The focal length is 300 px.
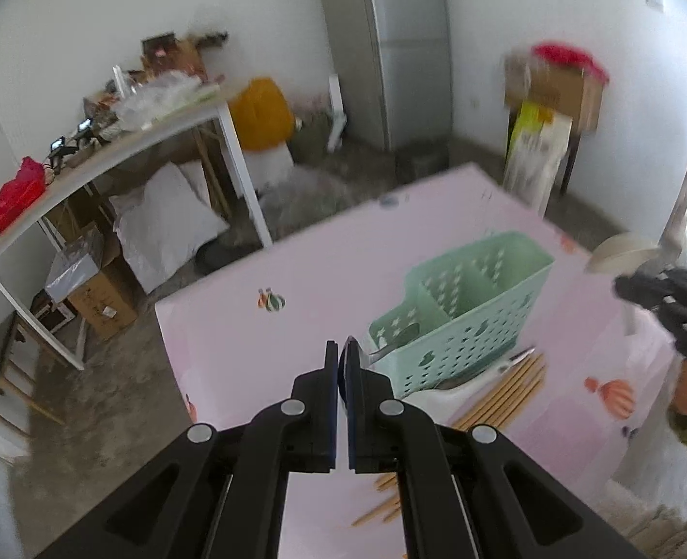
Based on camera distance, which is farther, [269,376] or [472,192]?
[472,192]

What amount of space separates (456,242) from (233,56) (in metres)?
1.908

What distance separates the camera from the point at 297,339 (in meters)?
0.390

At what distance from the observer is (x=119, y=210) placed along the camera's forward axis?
107.4 cm

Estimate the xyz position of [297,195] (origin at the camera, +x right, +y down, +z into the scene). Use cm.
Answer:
(-20.9, -38.0, 130.7)

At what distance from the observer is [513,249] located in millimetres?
273

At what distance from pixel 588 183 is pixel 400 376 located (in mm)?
1734

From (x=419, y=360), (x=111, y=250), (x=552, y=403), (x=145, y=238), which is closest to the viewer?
(x=419, y=360)

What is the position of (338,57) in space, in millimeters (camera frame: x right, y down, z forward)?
(-36, -1532, 1646)

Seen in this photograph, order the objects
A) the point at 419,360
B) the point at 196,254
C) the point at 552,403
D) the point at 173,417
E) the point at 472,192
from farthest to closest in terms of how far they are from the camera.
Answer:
the point at 196,254
the point at 173,417
the point at 472,192
the point at 552,403
the point at 419,360

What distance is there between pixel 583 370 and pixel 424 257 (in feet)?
0.994

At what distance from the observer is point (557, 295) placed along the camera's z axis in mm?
370

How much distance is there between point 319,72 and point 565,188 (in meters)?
1.784

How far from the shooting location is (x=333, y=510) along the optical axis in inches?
9.19

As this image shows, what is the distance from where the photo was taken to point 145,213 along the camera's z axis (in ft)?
3.650

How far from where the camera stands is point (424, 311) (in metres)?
0.256

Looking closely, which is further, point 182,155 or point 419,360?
point 182,155

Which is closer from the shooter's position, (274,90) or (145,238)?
(145,238)

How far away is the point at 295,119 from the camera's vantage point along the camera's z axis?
1588 millimetres

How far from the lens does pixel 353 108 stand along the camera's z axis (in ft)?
6.040

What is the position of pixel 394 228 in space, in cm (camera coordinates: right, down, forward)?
(9.2, -9.1, 52.6)

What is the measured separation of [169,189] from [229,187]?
0.434 metres

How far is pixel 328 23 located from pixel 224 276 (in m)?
2.018
